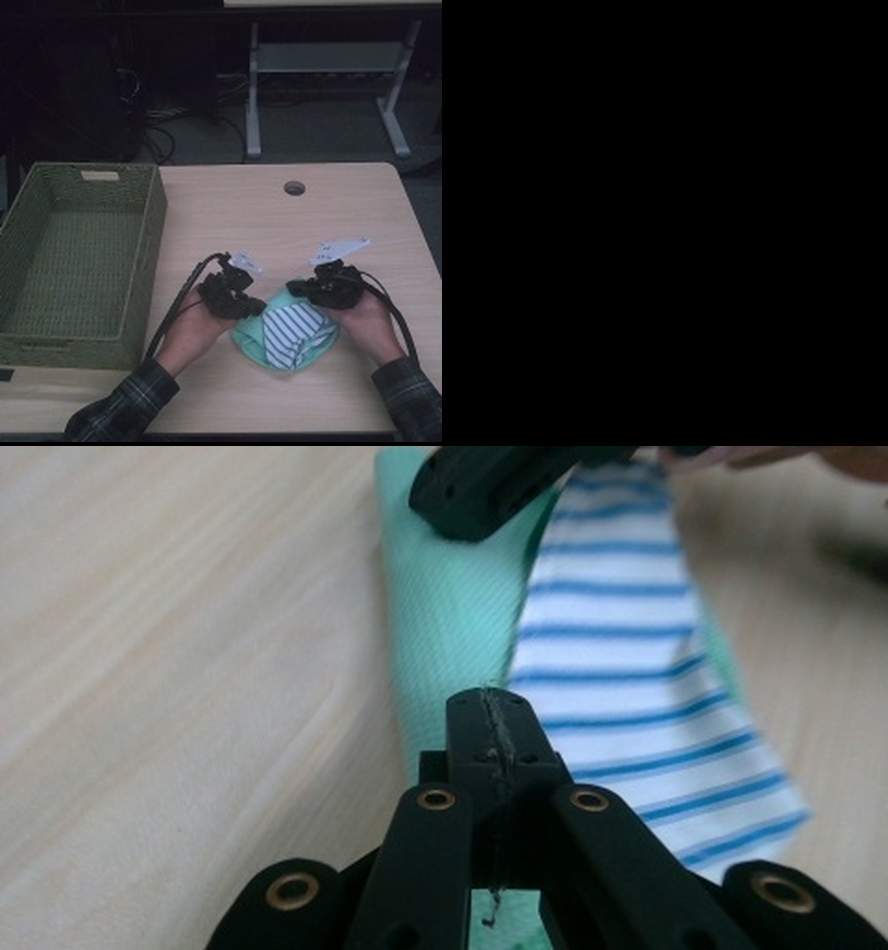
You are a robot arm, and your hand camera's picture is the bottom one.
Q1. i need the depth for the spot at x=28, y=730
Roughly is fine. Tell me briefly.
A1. About 13 cm from the camera.

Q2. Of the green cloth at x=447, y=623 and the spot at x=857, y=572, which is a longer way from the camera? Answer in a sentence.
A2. The spot at x=857, y=572 is more distant.

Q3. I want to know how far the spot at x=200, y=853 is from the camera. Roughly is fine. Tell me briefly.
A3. Roughly 13 cm from the viewpoint.

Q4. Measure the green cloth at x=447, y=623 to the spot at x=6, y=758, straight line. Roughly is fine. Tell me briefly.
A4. About 13 cm, straight-line.

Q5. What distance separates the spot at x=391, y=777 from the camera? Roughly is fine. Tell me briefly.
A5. Somewhere near 15 cm.

